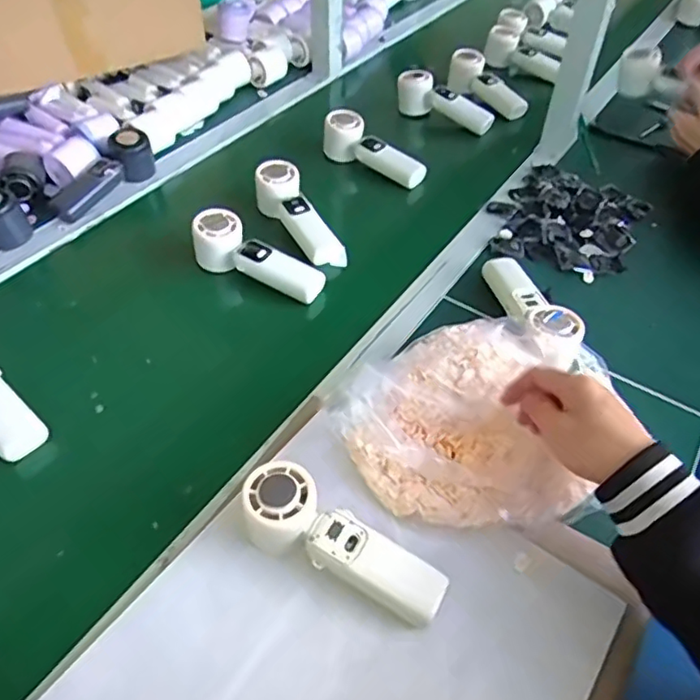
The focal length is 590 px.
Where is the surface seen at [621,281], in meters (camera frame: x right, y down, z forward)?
(0.323, -0.082, 0.707)

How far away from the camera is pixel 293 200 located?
758 mm

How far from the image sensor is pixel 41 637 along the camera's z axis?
1.439 feet

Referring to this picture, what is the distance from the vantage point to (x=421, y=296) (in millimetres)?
687

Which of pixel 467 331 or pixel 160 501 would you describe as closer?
pixel 160 501

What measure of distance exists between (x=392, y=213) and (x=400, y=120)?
0.23 m

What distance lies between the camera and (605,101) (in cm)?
93.5

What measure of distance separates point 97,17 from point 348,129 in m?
0.41

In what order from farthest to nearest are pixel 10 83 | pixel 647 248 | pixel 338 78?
pixel 338 78 → pixel 10 83 → pixel 647 248

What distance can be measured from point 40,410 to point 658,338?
65.5cm

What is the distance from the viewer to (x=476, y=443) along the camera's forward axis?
533mm

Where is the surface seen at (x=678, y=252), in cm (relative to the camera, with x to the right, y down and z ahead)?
(41.5, -12.2, 75.0)

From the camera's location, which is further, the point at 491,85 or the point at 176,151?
the point at 491,85

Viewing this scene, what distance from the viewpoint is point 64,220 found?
759mm

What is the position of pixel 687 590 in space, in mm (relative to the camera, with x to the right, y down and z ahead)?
(219, 157, 386)

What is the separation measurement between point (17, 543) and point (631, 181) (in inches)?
33.68

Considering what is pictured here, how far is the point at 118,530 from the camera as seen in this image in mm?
504

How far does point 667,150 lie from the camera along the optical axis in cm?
88.1

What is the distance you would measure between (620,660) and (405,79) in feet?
2.83

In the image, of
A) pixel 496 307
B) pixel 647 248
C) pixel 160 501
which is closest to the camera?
pixel 160 501

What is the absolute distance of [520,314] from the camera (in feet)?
2.05

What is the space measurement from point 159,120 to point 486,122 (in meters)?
0.50

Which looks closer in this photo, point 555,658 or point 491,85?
point 555,658
